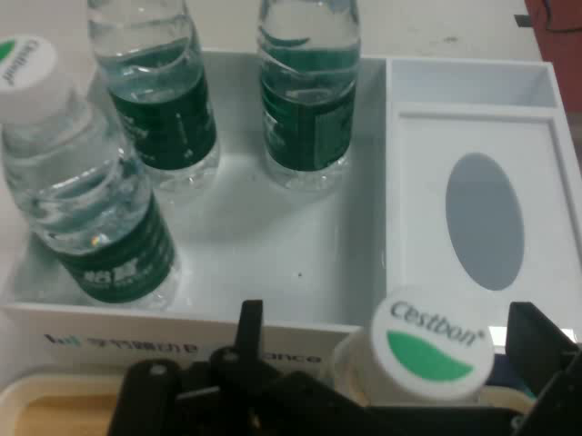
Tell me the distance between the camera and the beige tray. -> Its depth is about 32.1 centimetres.
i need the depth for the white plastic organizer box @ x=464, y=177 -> Looks like 32.0 centimetres.
